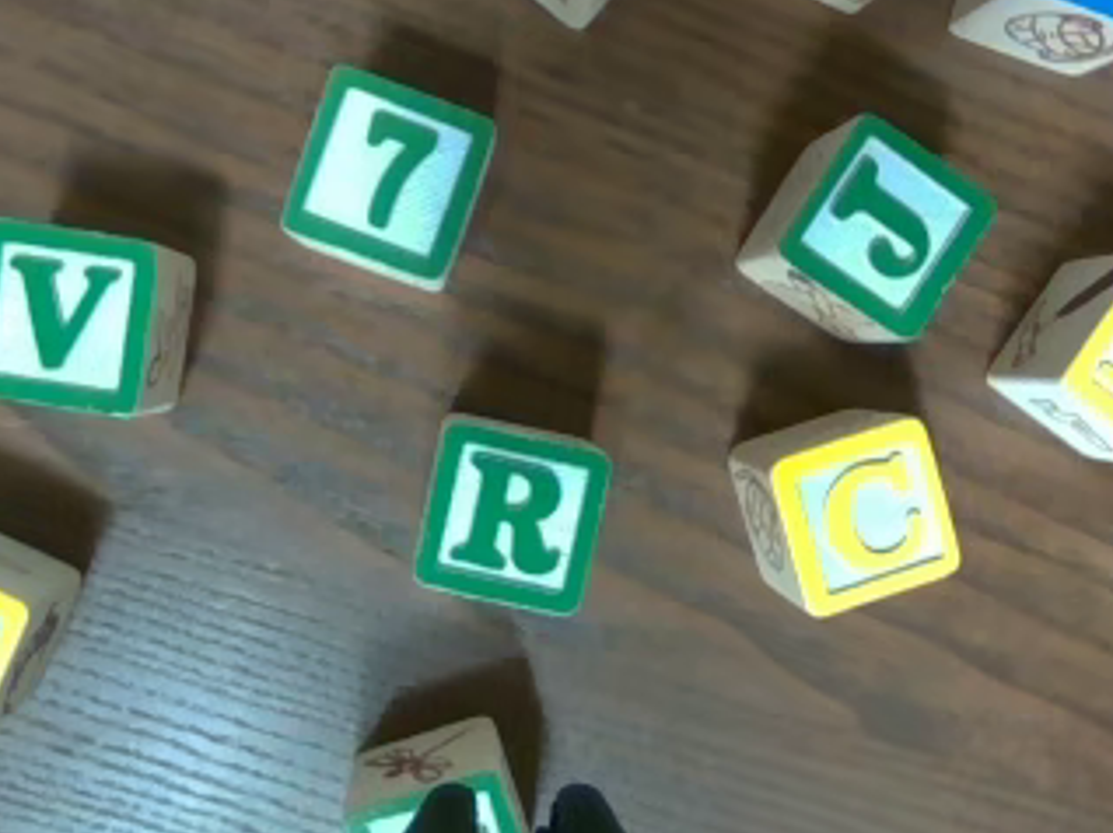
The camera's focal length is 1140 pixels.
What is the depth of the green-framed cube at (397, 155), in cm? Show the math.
Actual size: about 3.0 cm
Opposite edges: (359, 263), (419, 95)
Size in the image = sqrt((419 - 359)^2 + (263 - 95)^2) = 178 px
Depth = focal length * actual size / size in the image = 1140 * 3.0 / 178 = 19.2 cm
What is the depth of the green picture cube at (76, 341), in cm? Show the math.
Actual size: about 3.0 cm
Opposite edges: (66, 409), (94, 233)
Size in the image = sqrt((94 - 66)^2 + (409 - 233)^2) = 178 px
Depth = focal length * actual size / size in the image = 1140 * 3.0 / 178 = 19.2 cm
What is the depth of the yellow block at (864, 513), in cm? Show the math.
Actual size: about 2.9 cm
Opposite edges: (843, 439), (888, 593)
Size in the image = sqrt((888 - 843)^2 + (593 - 439)^2) = 160 px
Depth = focal length * actual size / size in the image = 1140 * 2.9 / 160 = 20.7 cm
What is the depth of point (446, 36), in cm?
22.1
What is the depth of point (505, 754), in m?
0.233
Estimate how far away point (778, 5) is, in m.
0.224
